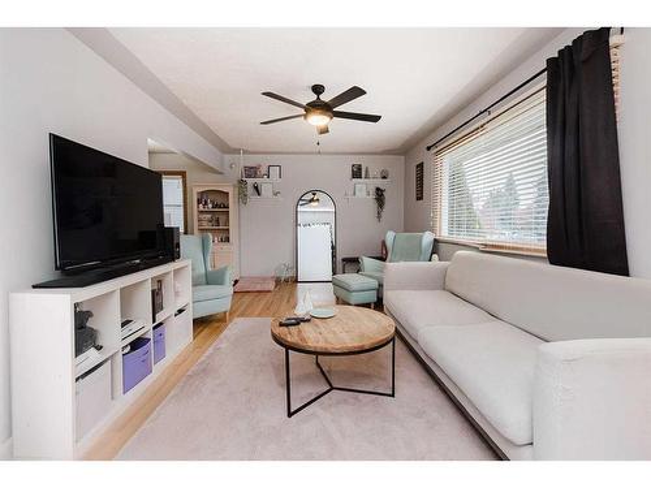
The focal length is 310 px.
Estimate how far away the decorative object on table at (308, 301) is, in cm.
221.7
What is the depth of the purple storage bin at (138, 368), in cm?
198.4
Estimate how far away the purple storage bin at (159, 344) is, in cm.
234.2
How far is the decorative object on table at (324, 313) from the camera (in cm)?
216.6
